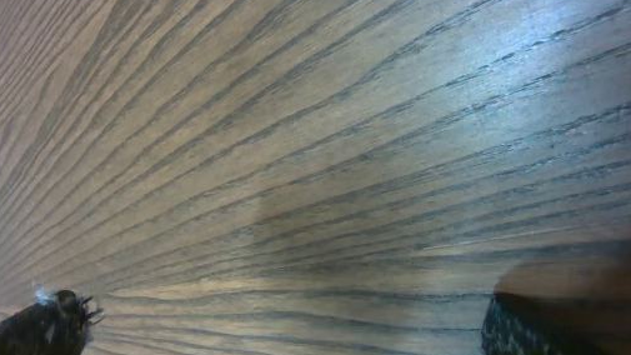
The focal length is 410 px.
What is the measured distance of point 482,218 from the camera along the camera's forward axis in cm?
9.7

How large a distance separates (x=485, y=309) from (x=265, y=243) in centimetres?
6.9

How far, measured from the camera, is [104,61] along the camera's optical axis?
16.9cm

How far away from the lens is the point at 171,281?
0.575 ft

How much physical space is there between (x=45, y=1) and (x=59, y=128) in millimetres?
63

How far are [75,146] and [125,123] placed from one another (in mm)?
51

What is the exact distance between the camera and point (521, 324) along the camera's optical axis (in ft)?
0.283

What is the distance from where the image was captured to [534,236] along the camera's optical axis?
9.2 centimetres

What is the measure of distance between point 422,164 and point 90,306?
0.218m

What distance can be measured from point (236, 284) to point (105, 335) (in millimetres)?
129

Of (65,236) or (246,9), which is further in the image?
(65,236)

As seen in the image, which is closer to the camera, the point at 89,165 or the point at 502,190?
the point at 502,190

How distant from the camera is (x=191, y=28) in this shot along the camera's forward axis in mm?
136

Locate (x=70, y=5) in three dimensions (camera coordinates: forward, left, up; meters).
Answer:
(0.176, 0.112, 0.079)

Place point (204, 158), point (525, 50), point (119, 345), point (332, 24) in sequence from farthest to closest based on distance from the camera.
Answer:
point (119, 345) → point (204, 158) → point (332, 24) → point (525, 50)

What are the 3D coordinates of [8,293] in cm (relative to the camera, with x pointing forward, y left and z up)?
(31.7, 25.2, -9.5)

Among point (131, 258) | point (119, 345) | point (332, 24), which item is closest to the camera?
point (332, 24)

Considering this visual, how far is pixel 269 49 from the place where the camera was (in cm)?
12.0

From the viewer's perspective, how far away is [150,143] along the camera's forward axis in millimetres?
163

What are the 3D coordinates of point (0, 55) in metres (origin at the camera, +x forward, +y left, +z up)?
(0.230, 0.191, 0.074)

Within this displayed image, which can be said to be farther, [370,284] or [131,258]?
[131,258]

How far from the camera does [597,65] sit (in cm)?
7.9

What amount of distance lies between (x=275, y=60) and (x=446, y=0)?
0.051 m
